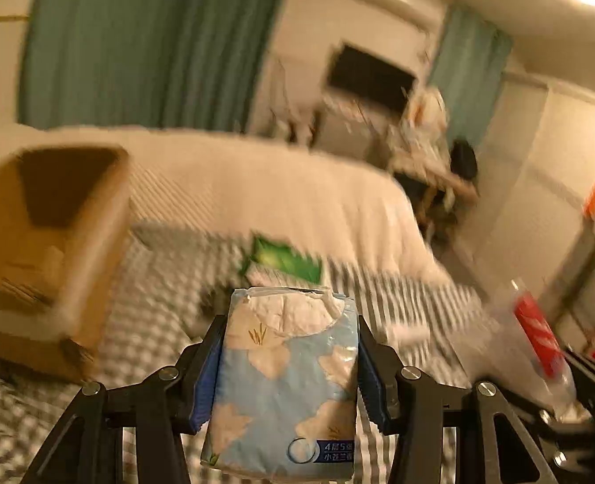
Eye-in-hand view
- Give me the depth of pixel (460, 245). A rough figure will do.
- About 256 cm.
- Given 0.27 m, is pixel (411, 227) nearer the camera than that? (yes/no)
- no
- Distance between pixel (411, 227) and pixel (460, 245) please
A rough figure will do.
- Just about 241 cm.
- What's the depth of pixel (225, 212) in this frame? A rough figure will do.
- The camera is 47 cm from pixel (225, 212).
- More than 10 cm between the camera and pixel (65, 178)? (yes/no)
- yes
